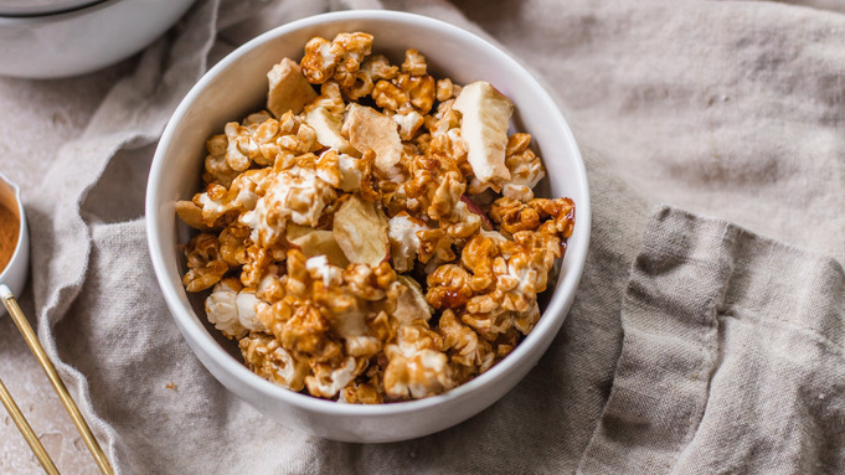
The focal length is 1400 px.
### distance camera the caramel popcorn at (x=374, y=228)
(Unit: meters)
0.447 m

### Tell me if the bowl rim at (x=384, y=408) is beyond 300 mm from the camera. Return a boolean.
True

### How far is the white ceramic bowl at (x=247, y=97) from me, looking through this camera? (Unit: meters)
0.496 m

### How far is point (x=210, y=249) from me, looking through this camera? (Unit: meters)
0.475 m

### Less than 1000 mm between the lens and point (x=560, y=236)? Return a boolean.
True

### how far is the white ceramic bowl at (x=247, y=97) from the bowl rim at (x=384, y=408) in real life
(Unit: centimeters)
12.9 cm

